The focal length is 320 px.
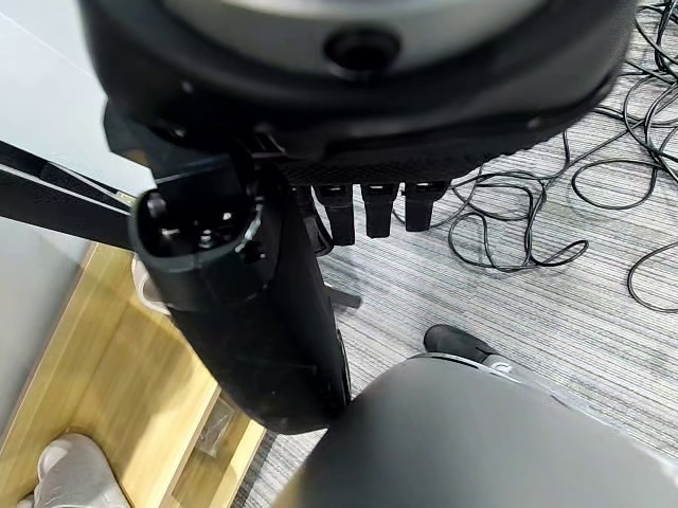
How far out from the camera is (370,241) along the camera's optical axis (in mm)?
658

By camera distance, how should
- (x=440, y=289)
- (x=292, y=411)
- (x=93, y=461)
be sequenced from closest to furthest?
1. (x=292, y=411)
2. (x=93, y=461)
3. (x=440, y=289)

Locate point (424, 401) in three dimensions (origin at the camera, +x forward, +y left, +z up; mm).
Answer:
(96, -26, -41)

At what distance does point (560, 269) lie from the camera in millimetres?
518

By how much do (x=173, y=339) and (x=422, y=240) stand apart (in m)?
0.452

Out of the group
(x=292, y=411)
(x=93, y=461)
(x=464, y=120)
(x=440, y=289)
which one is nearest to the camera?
(x=464, y=120)

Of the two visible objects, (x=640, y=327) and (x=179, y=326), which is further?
(x=640, y=327)

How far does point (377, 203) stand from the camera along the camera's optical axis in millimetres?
120

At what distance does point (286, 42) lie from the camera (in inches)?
1.66

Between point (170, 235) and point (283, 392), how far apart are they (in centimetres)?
4.5

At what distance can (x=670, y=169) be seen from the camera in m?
0.482

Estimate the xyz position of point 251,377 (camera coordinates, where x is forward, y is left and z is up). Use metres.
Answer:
(0.074, 0.020, -0.026)

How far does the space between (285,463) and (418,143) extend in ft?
2.385

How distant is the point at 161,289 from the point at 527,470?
9.1 centimetres

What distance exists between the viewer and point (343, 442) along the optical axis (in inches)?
3.36

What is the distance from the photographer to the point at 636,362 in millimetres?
459

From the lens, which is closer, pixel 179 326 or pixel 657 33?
pixel 179 326

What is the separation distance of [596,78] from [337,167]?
4.6 cm

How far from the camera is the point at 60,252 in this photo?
0.441 m

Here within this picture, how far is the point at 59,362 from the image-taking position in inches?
18.42

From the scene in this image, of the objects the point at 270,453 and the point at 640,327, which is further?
the point at 270,453

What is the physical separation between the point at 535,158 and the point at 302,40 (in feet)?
2.138

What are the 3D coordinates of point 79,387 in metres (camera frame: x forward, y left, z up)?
(0.496, 0.396, -0.193)
